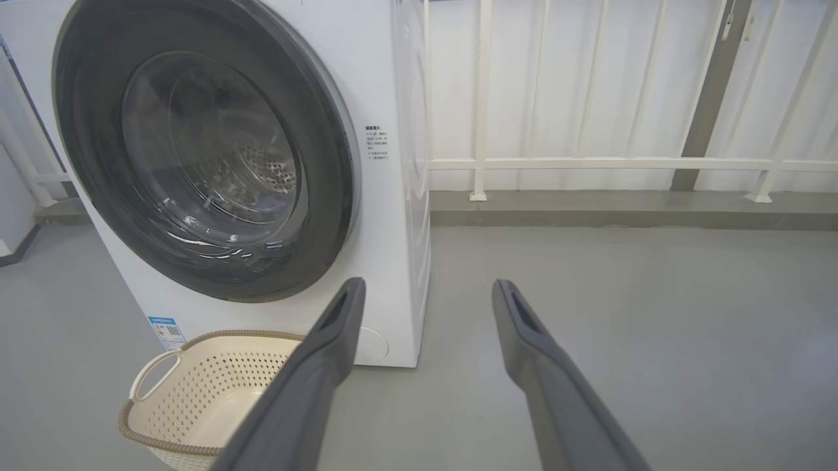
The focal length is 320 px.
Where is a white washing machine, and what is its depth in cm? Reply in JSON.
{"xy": [231, 108], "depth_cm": 47.3}
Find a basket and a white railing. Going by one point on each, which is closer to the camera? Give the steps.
Basket: pixel (181, 419), depth ≈ 54.9 cm
White railing: pixel (772, 167), depth ≈ 112.2 cm
Depths: 54.9 < 112.2
Closer to the camera: basket
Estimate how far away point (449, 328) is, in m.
0.768
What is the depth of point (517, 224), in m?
1.247
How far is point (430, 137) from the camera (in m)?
1.242
